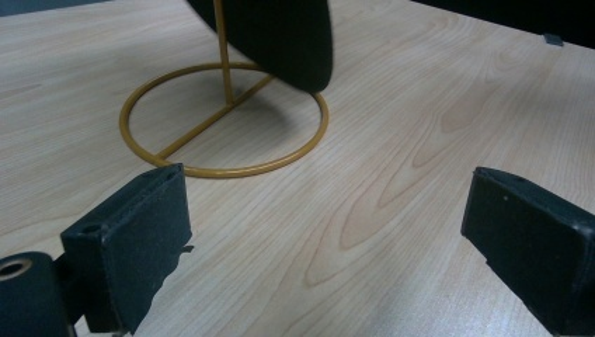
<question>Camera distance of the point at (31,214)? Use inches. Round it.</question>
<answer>Maybe 6 in.</answer>
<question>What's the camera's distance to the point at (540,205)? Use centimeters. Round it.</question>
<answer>Maybe 7 cm.</answer>
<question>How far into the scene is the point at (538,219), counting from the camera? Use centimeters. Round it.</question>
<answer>Maybe 7 cm.</answer>
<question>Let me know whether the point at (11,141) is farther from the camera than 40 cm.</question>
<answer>No</answer>
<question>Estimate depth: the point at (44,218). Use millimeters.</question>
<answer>Somewhere near 160 mm.</answer>
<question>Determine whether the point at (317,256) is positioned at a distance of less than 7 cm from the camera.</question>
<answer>No</answer>
